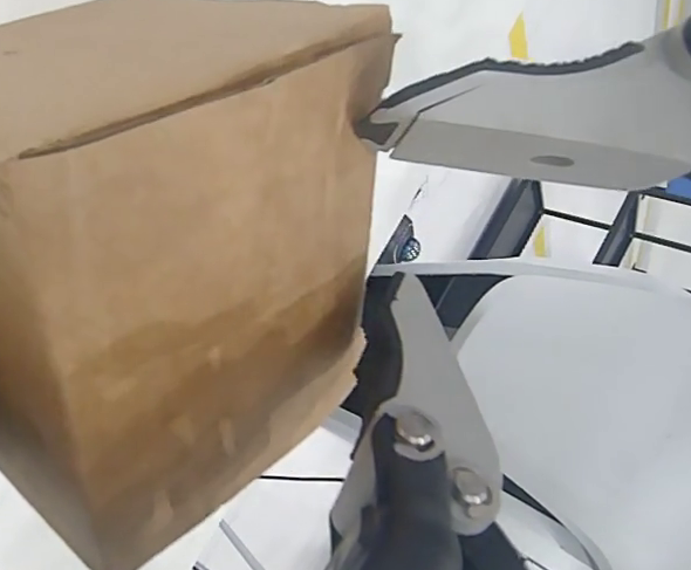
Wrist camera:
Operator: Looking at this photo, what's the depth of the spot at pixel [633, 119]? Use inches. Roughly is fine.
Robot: 4 in
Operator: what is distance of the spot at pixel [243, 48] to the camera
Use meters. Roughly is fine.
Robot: 0.08 m
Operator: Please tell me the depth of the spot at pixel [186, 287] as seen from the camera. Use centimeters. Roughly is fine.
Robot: 8 cm
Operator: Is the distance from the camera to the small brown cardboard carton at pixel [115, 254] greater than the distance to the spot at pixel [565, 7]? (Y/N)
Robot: N
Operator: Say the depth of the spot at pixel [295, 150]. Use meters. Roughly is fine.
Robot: 0.09 m
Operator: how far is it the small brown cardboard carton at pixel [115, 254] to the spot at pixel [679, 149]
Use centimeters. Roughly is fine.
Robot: 8 cm
